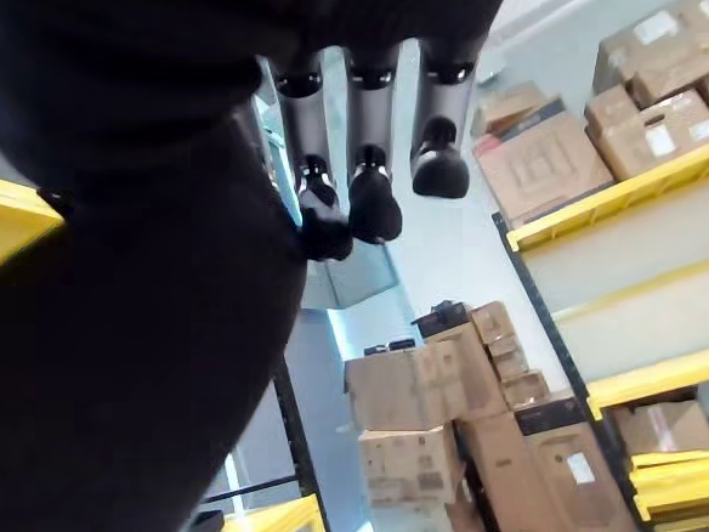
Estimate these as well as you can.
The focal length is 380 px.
Based on this photo, what's the distance between point column 149, row 530 and point column 483, row 366? (in centimetres)
Answer:
123.9
Based on this photo, what's the distance between point column 684, row 101 and point column 325, row 33? (in centimetres)
Answer:
149.0
Based on this photo, what's the distance between point column 130, row 290 and point column 493, row 394? (in centimetres)
Answer:
127.3
what is distance of point column 149, row 530 to the camera
(in centimetres)
Answer:
8.7
Range to point column 493, row 394? (in centimetres)
Answer:
120.1
